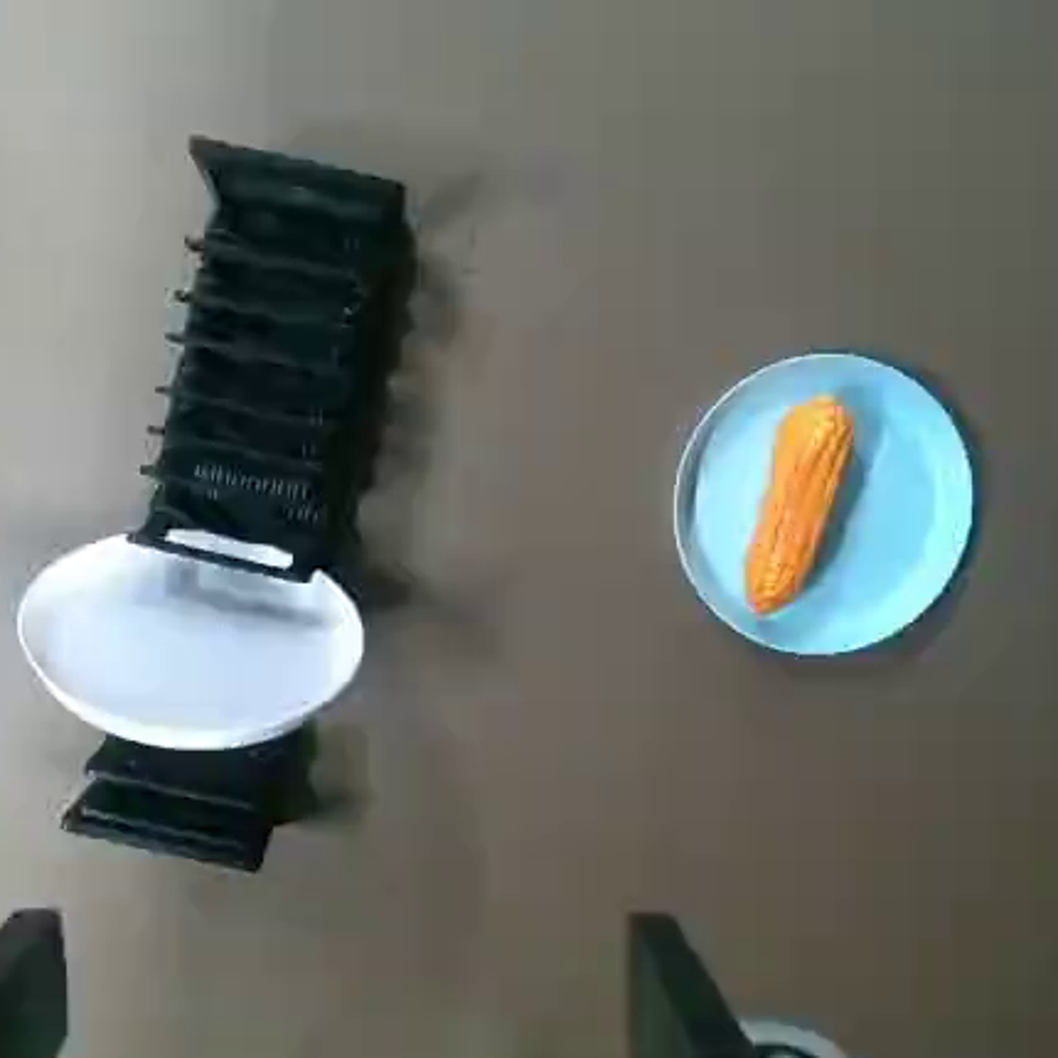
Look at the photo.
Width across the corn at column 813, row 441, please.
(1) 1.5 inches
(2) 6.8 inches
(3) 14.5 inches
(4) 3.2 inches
(1) 1.5 inches
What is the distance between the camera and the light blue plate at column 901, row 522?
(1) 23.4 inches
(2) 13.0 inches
(1) 23.4 inches
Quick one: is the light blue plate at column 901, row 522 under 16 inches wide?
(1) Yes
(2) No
(1) Yes
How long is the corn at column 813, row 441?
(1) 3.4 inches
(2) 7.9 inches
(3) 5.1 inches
(3) 5.1 inches
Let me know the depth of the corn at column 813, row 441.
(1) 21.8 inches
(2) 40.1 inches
(1) 21.8 inches
